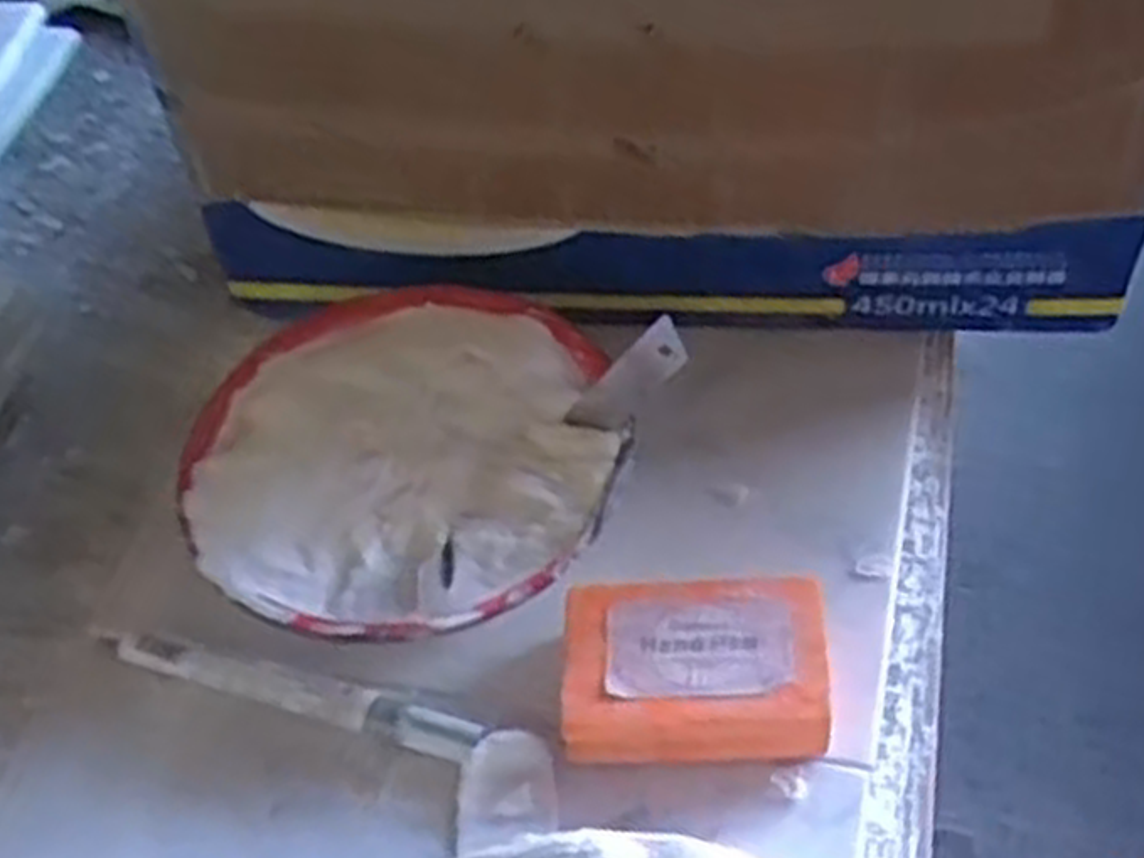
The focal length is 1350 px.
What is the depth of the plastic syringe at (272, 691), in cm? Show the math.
Edges: (101, 632), (479, 746)
True size ~ 14.5 cm
Size in the image = sqrt((479 - 101)**2 + (746 - 632)**2) = 395 px
Depth = focal length * true size / size in the image = 1350 * 14.5 / 395 = 49.6 cm
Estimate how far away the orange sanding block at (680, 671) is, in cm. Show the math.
Edges: (562, 671), (830, 671)
True size ~ 9.6 cm
Size in the image = 830 - 562 = 268 px
Depth = focal length * true size / size in the image = 1350 * 9.6 / 268 = 48.4 cm
